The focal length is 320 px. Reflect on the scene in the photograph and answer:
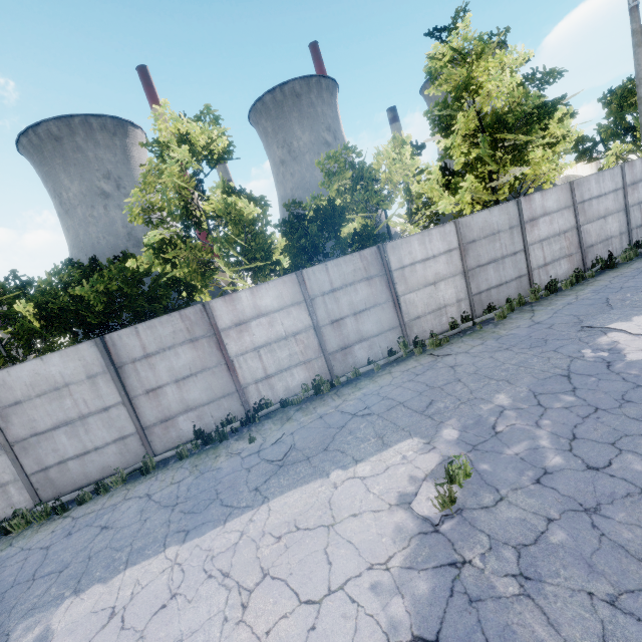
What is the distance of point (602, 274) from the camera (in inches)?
489

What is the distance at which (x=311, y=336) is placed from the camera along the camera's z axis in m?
10.3

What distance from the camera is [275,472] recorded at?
22.0 ft

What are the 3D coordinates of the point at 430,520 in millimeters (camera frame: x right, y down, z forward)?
(1525, 2765, 4457)

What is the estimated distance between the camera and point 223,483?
274 inches

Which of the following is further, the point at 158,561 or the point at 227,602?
the point at 158,561

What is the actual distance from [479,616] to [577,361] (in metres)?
6.04

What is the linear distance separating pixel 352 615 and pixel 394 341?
27.0 feet

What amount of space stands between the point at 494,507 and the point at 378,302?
23.5 feet

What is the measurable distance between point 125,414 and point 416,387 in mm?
7995

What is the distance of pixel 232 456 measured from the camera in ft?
26.0

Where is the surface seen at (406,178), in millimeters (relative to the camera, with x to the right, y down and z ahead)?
(4651, -7751, 17406)

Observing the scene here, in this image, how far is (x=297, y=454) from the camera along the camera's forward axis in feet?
23.3

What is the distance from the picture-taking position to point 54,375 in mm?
8375

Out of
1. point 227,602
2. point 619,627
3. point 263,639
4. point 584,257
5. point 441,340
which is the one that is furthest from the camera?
point 584,257

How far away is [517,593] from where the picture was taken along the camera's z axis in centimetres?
336

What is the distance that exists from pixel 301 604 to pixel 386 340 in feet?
26.3

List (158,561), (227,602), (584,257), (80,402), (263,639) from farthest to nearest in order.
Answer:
(584,257)
(80,402)
(158,561)
(227,602)
(263,639)

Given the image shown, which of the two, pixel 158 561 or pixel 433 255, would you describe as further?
pixel 433 255

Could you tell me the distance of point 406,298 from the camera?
36.0ft

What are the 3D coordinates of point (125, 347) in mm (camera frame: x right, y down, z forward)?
(-5428, 739, 8930)

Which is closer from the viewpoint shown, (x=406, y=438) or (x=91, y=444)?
(x=406, y=438)

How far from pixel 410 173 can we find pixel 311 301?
37.2ft
